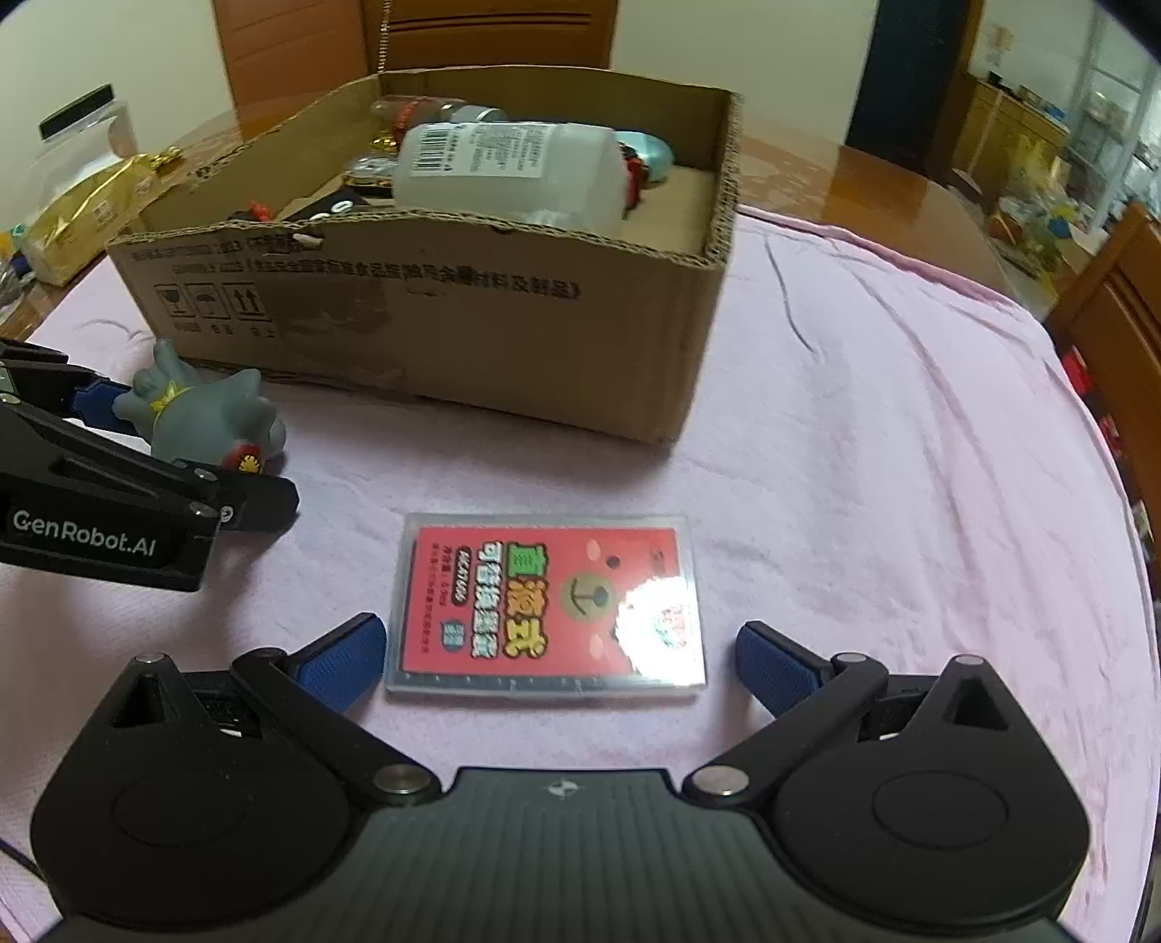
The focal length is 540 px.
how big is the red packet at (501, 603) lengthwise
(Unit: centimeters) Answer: 8.6 cm.
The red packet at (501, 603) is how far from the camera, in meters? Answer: 0.147 m.
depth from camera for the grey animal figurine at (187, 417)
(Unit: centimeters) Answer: 13.8 cm.
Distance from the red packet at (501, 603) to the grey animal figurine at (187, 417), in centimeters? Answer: 11.5 cm.
